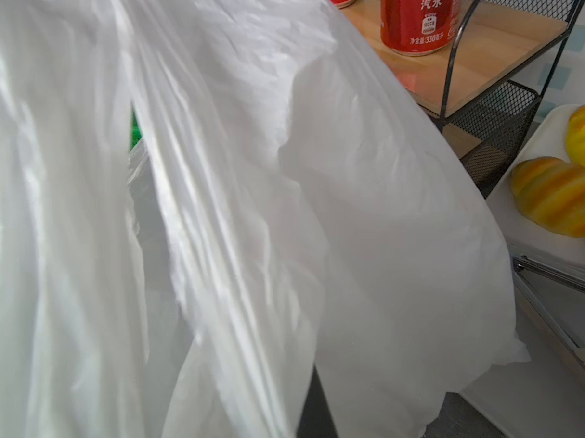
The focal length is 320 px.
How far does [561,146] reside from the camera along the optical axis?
0.384 m

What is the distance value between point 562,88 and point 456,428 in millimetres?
410

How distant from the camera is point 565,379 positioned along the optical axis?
0.273 m

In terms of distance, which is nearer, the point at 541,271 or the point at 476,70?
the point at 476,70

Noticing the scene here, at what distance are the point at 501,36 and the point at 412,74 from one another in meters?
0.086

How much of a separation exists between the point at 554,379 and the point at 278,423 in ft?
1.005

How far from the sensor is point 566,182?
12.31 inches

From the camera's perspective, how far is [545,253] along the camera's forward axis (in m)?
0.329

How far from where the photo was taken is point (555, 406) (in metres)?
0.266

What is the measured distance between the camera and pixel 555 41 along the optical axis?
0.860ft

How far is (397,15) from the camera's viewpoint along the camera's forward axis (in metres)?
0.251

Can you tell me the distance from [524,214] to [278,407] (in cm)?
37.6

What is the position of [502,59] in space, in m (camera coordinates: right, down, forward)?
(0.170, -0.122, 0.251)

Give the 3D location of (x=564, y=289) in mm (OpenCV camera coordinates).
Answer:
(245, 58, 301)

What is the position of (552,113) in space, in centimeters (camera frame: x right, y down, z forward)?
(33.2, -12.8, 40.4)

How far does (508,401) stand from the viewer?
27.4 cm

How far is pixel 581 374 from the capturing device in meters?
0.253

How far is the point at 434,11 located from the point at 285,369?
26.9 cm

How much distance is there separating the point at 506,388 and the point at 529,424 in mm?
24
